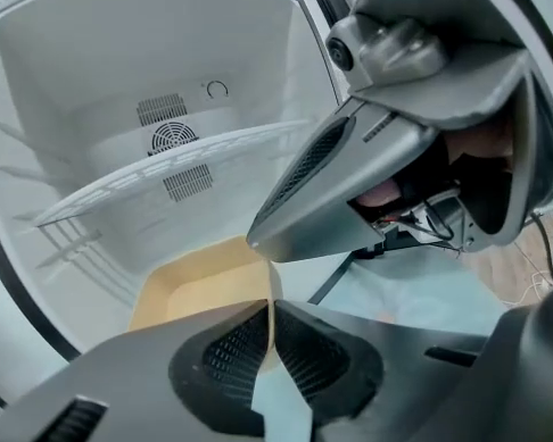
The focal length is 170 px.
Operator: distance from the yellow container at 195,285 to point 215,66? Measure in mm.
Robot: I'd say 378 mm.
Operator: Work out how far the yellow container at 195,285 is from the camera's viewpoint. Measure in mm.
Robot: 173 mm, roughly.
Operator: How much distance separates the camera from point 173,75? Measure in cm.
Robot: Maybe 22.0 cm.
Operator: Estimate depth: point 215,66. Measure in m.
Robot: Around 0.249 m.
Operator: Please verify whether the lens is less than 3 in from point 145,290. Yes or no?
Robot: no
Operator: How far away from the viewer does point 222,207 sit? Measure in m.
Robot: Depth: 0.337 m.
